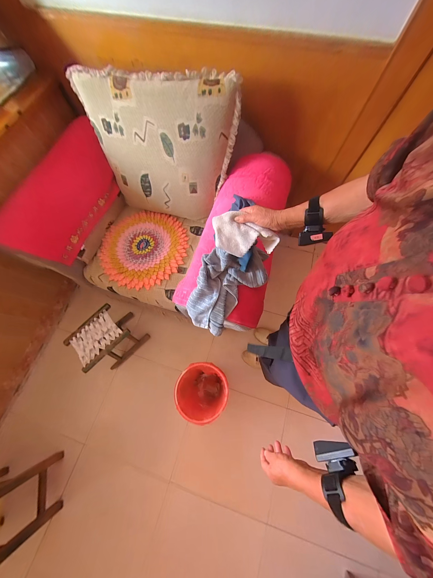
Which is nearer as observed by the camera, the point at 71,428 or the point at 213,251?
the point at 213,251

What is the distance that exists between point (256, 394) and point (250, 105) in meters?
1.234

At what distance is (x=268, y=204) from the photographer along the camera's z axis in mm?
754

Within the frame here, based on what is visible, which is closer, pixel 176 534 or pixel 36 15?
pixel 36 15

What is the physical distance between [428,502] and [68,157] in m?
1.209

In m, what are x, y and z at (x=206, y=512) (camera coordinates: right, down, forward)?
(-0.054, 1.206, 1.049)

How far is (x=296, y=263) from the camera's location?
4.360 ft

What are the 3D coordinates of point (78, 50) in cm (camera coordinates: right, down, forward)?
(-55.4, -95.8, 78.2)

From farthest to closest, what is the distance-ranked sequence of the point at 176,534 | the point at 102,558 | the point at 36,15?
1. the point at 176,534
2. the point at 102,558
3. the point at 36,15

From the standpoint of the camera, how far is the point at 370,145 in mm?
707

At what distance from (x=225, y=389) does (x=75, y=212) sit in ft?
3.333

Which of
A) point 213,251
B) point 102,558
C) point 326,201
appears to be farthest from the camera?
point 102,558

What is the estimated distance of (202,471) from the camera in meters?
0.946

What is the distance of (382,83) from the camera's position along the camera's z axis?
0.555 meters

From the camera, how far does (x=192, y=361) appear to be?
3.460 feet

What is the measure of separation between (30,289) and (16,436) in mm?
742

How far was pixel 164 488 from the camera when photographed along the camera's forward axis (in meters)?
1.041

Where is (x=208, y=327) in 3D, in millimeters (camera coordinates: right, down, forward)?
(-29, 135, 681)

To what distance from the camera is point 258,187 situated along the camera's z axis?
0.747 meters

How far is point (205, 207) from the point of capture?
35.26 inches

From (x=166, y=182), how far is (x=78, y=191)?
0.383 m

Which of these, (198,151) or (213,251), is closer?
(213,251)

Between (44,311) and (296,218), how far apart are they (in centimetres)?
133.9
